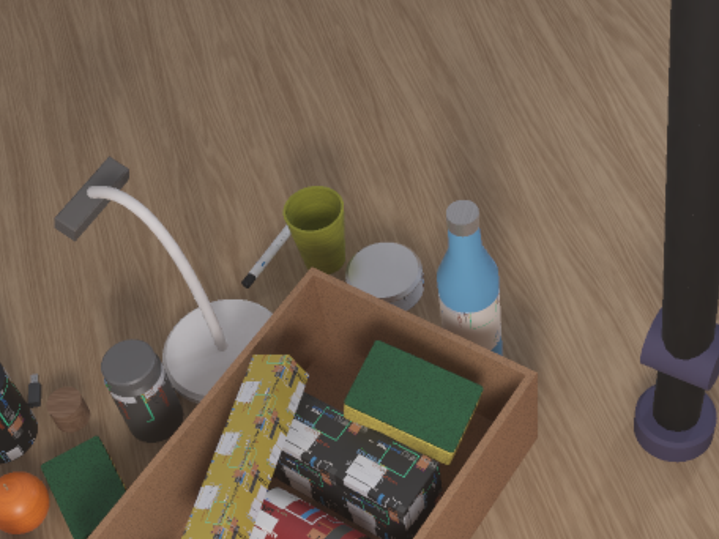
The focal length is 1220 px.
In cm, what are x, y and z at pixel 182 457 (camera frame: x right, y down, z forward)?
(-17.0, 18.1, 115.8)

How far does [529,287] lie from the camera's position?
1346mm

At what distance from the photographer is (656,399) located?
1.16 meters

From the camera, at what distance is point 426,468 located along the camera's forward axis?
1121 mm

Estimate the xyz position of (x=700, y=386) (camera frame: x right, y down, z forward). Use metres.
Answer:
(0.302, 0.104, 1.088)

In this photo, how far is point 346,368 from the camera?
1306 mm

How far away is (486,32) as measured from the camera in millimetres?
1606

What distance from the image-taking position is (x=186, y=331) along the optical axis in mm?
1344

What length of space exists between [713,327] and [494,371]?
0.709 feet

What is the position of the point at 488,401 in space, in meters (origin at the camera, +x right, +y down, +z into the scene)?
(0.128, 0.132, 1.218)

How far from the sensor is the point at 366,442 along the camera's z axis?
1.15 metres

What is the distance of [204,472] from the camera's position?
1.21 m

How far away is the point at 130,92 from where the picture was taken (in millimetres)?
1623
